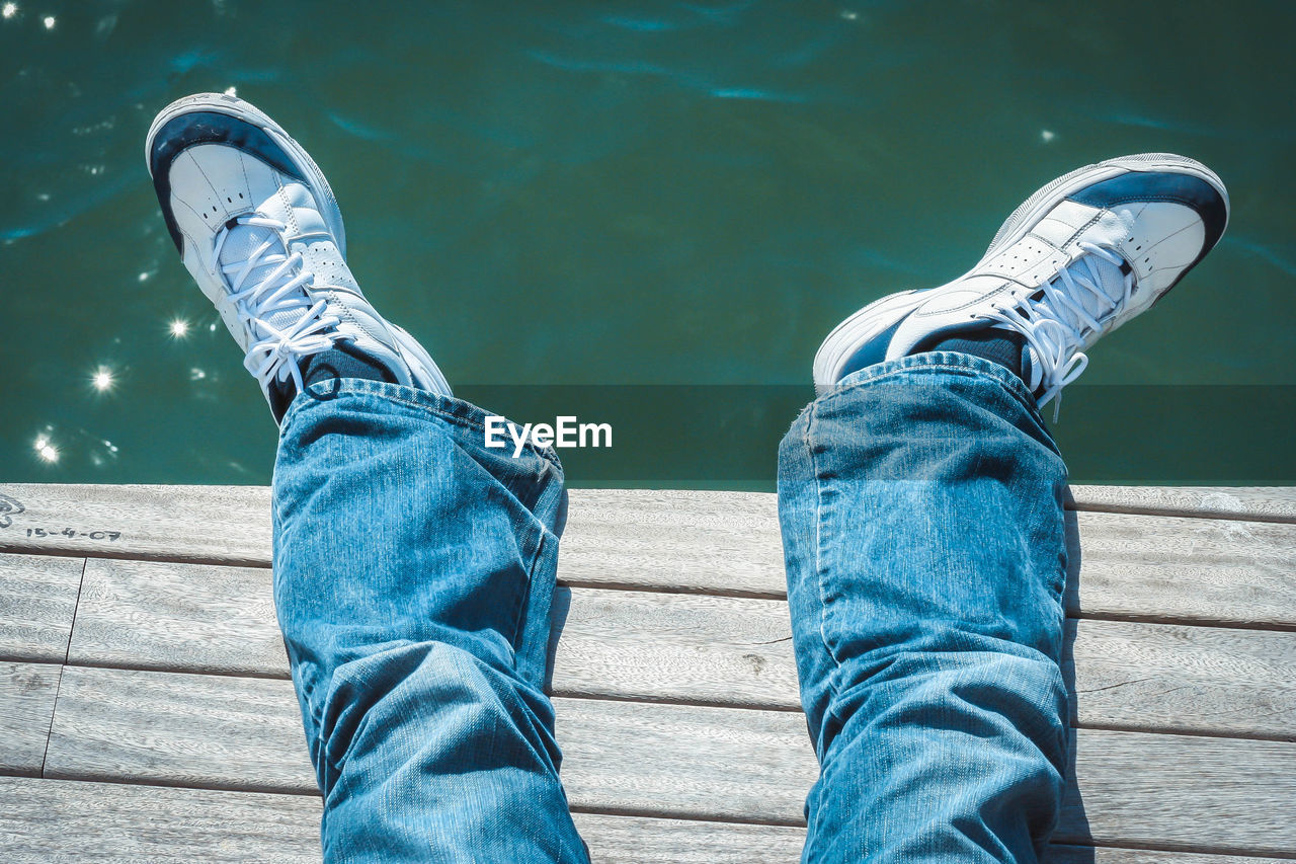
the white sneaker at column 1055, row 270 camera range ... 74.3 cm
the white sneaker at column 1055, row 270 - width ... 10.6 cm
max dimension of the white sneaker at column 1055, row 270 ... 28.0 cm
